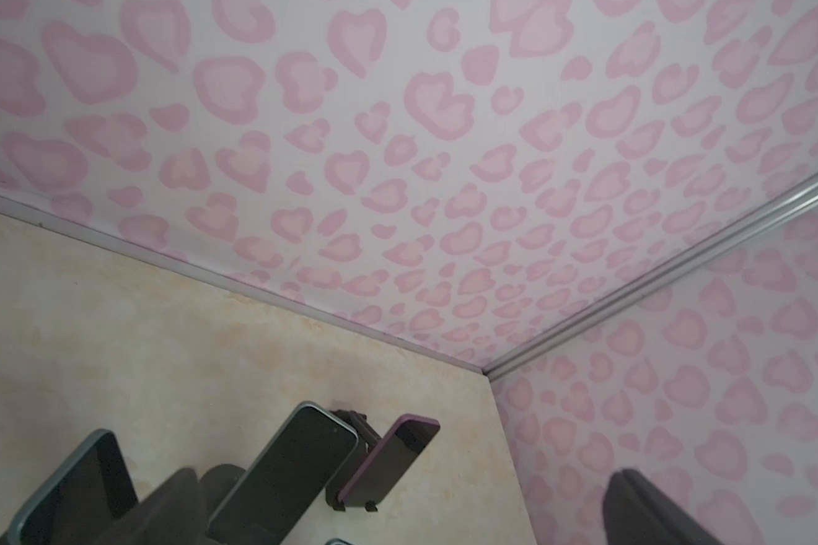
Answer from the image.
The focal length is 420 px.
(1) which direction does the round-based phone stand at pixel (x=217, y=480) need to go to line up with the gripper, right or left as seen in the picture?
Solution: right
(2) Where the dark phone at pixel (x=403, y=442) is the reference, is the round-based phone stand at pixel (x=217, y=480) right or left of it in the photo?
Solution: left
(3) If the camera-carrying gripper advances 42 cm, do the fingertips travel past the point even with the dark phone?
Solution: Yes
